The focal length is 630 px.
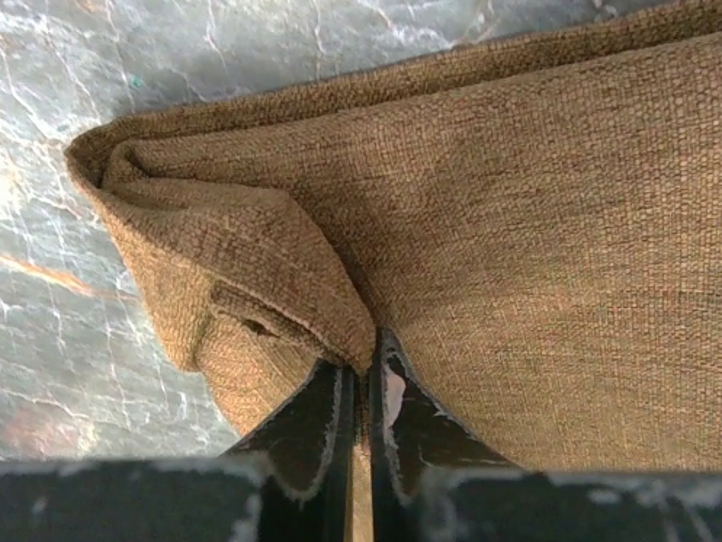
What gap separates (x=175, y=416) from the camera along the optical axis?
0.24 m

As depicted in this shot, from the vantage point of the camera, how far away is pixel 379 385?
108 mm

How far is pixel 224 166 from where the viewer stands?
0.14 metres

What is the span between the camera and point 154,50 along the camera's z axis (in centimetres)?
13.2

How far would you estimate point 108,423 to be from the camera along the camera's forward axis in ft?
0.84

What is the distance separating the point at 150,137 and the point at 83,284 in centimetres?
7.3

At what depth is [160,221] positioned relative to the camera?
12.5 cm

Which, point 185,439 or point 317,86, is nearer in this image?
point 317,86

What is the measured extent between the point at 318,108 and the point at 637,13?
0.200 ft

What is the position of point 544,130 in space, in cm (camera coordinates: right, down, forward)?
(3.4, -2.6, 11.5)

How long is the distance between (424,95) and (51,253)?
0.13m

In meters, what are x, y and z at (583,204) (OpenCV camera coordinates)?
(0.044, -0.013, 0.122)

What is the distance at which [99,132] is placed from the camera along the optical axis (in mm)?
139

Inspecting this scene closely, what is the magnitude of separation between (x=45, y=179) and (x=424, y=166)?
0.10 metres

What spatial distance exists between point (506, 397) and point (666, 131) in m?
0.08

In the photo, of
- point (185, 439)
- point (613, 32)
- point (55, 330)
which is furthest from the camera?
point (185, 439)

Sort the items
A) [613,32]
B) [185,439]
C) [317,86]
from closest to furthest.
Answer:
[613,32] → [317,86] → [185,439]

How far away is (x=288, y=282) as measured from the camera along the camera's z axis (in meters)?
0.12

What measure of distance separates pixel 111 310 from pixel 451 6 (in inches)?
5.67

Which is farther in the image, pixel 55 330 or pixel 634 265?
pixel 55 330

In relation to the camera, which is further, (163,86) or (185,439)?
(185,439)

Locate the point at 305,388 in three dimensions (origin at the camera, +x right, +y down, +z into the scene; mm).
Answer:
(-9, 20, 106)

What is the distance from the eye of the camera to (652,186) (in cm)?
11.5
